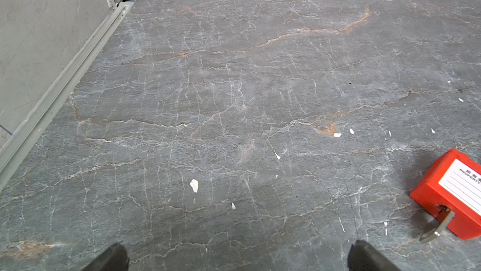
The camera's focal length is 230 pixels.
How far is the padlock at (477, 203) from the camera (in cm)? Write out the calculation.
True span ≈ 4.9 cm
Edges: (475, 162), (479, 235)
Span in pixels = √((479 − 475)² + (235 − 162)²) = 73 px
Distance from the camera = focal length × true span / span in pixels = 230 × 4.9 / 73 = 15.4 cm
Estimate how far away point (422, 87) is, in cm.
23.5
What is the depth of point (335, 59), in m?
0.261
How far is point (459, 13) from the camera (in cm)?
31.5
